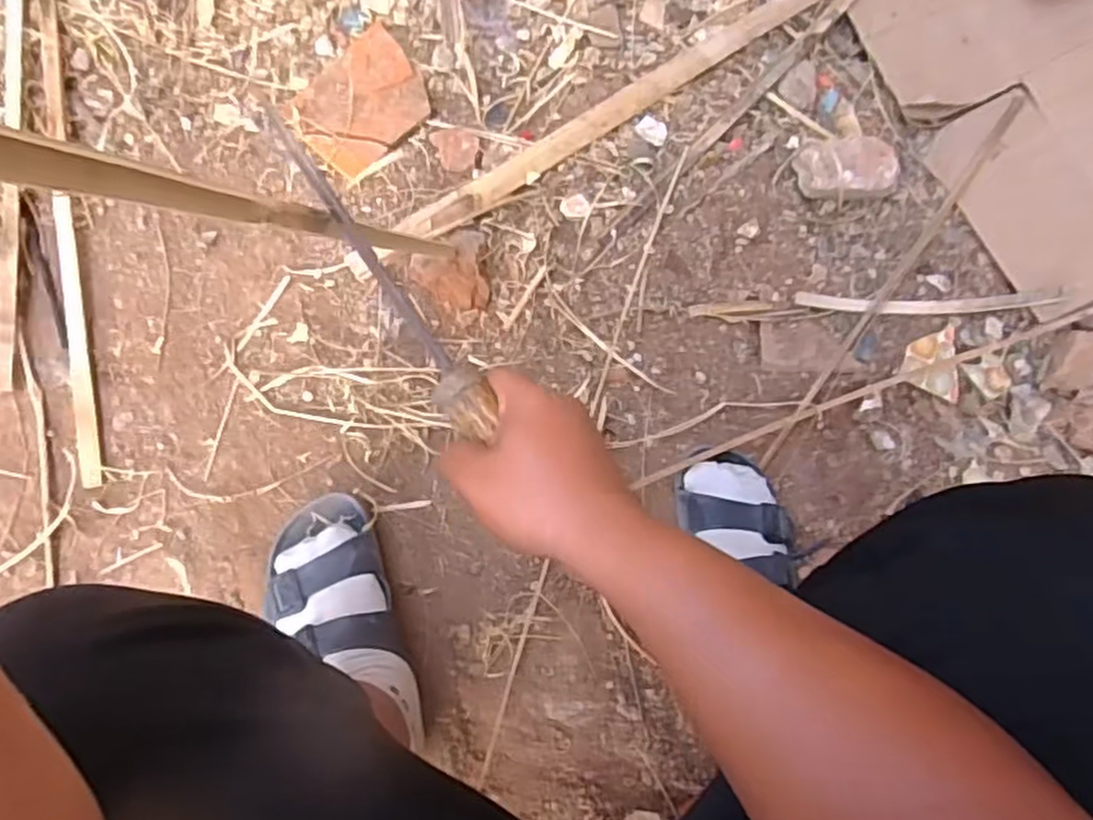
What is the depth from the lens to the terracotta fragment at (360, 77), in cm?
80.4
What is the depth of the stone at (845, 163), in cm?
79.6
